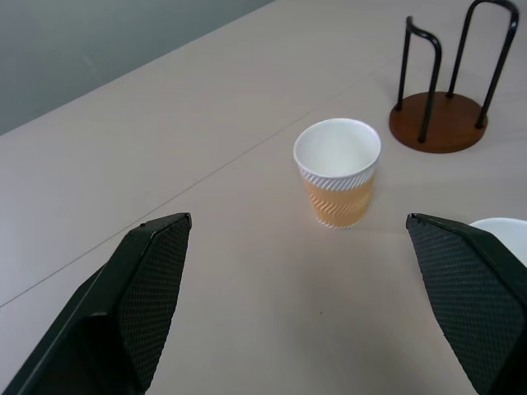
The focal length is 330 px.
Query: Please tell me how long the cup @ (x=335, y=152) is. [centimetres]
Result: 9.9
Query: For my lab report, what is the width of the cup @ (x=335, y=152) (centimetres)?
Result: 6.6
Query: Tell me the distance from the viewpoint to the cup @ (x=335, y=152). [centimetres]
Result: 30.7
